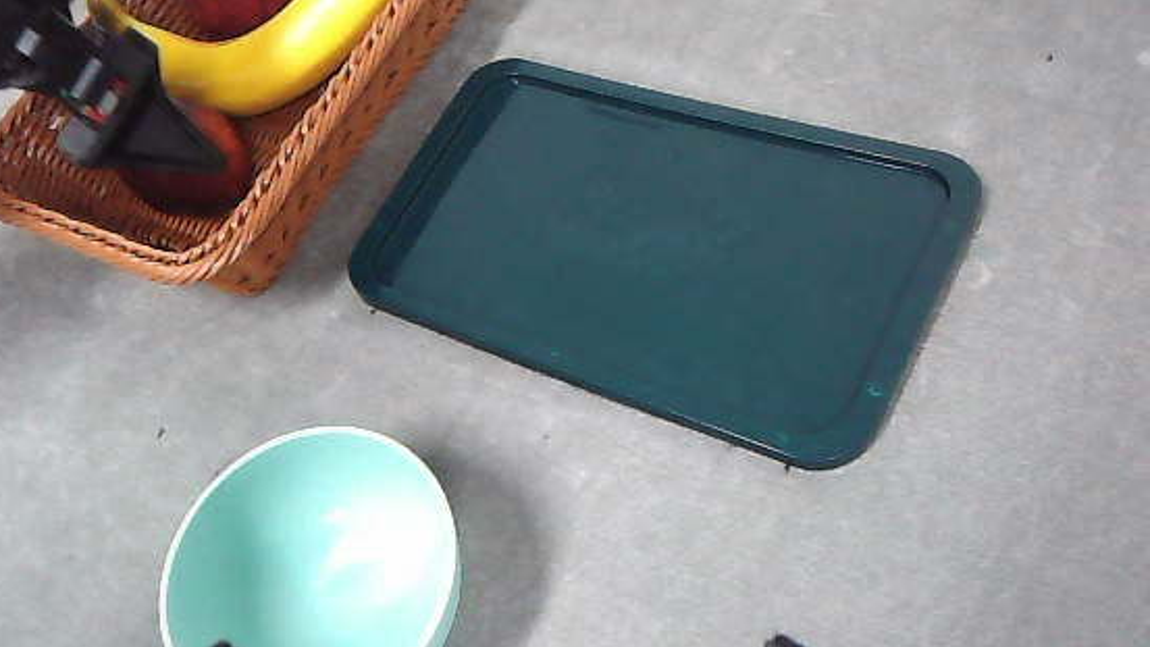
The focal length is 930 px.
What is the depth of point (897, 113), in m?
0.44
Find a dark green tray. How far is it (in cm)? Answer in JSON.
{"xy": [672, 250], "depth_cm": 43.8}
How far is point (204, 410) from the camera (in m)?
0.47
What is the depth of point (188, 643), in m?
0.35
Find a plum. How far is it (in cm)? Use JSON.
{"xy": [200, 184], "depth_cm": 49.3}
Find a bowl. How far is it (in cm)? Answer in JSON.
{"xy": [312, 571], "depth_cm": 40.9}
